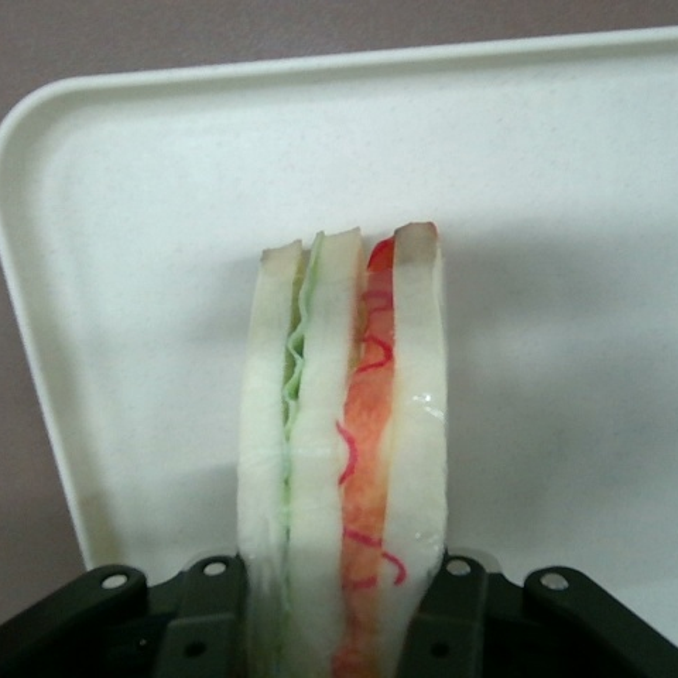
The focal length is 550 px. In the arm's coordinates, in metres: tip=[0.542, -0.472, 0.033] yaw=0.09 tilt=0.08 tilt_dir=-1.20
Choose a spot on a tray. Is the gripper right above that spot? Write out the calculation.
Tray: at (633, 194)
Going straight down, the gripper lands at: (355, 521)
Offset right in the image ≈ 0.089 m
Offset up in the image ≈ 0.094 m
Image right, in the arm's axes = (cos(yaw), sin(yaw)) = (cos(0.09), sin(0.09)) = (0.996, 0.090)
Image up, in the arm's axes = (-sin(yaw), cos(yaw)) = (-0.090, 0.996)
Move = offset right × image right + offset up × image up = 0.089 × (0.996, 0.090) + 0.094 × (-0.090, 0.996) = (0.080, 0.102) m
Goal = tip + move = (0.542, -0.472) + (0.080, 0.102) = (0.622, -0.370) m
Length of the move = √(0.080² + 0.102²) = 0.130 m
Lined up (within 0.02 m)? 0.130 ≥ 0.02, so no
